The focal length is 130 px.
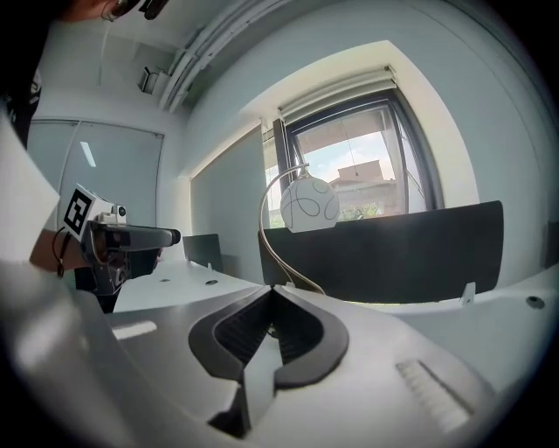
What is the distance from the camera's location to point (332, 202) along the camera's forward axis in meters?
0.234

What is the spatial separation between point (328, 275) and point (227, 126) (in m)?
1.066

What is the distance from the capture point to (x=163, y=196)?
125.5cm

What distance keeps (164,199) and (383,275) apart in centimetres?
193.0

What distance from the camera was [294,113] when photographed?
0.665 m

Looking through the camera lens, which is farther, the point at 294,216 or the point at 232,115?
the point at 232,115

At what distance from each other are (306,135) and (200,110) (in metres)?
1.326

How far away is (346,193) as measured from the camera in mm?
738

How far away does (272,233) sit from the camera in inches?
18.54

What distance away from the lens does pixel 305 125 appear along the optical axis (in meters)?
0.728

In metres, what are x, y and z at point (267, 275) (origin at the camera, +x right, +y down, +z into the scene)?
(-0.042, 0.211, 0.503)

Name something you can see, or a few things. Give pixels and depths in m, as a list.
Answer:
- shade [307,206]: 0.233 m

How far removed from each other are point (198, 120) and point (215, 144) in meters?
0.585

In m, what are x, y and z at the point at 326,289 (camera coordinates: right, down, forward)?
(0.145, 0.203, 0.362)

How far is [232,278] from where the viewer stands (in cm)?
66.2

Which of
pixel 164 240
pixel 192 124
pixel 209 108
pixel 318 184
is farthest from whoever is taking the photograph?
pixel 192 124

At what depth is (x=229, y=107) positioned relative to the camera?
740 mm

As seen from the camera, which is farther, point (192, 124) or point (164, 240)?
point (192, 124)
